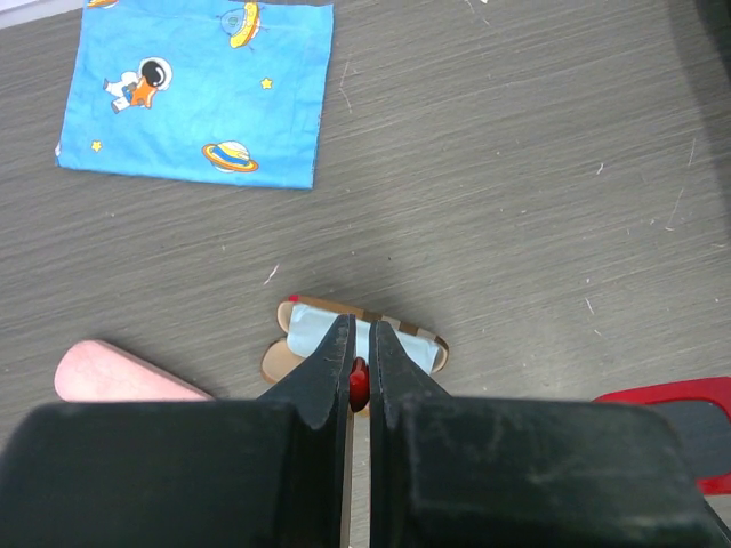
the surface at (363, 162)/the surface at (335, 356) farther from lens = The surface at (363, 162).
distance from the surface at (304, 58) to the surface at (178, 158) = 162 mm.
the surface at (205, 65) z distance from camera = 454 mm.
distance from the surface at (43, 230) to the surface at (493, 254) = 456 mm.
